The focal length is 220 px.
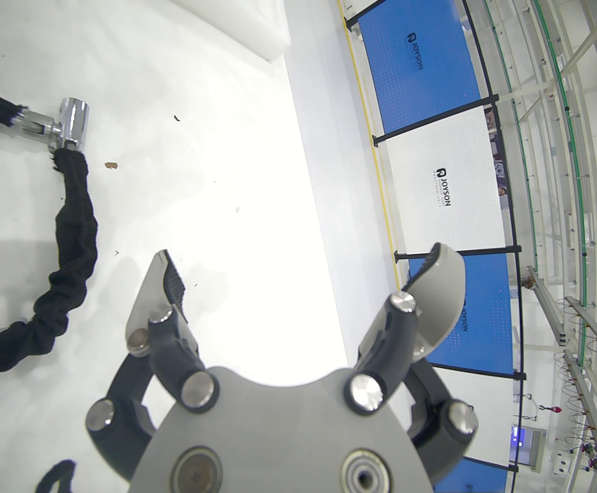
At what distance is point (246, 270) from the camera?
28.9cm

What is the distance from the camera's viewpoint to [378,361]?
0.069 m

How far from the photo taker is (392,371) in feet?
0.217

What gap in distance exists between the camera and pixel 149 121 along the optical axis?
21.5 cm

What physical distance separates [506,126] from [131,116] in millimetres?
4053

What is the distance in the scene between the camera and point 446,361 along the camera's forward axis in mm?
2451

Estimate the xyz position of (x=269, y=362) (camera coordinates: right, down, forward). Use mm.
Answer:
(-27, 165, 305)

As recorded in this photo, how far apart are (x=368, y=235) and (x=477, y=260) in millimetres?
1125

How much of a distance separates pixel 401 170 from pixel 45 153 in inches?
110.84

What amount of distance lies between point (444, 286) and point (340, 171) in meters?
1.916

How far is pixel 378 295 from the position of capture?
2.194m

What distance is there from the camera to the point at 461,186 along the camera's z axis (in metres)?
2.120

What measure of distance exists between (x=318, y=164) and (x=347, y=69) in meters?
1.471

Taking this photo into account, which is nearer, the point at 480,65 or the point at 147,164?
the point at 147,164

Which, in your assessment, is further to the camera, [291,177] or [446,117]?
[446,117]

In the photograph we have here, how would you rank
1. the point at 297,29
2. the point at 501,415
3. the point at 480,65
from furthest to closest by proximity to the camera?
the point at 501,415
the point at 480,65
the point at 297,29

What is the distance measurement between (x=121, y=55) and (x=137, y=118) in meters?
0.063

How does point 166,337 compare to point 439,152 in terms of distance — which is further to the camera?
point 439,152

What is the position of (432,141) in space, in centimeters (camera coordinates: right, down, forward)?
(146.5, -101.6, 220.6)

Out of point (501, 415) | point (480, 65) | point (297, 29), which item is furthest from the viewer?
point (501, 415)

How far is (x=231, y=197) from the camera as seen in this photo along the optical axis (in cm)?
28.2

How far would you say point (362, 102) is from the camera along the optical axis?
8.091 ft

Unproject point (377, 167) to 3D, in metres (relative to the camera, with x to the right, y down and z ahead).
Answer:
(1.012, -0.841, 2.551)
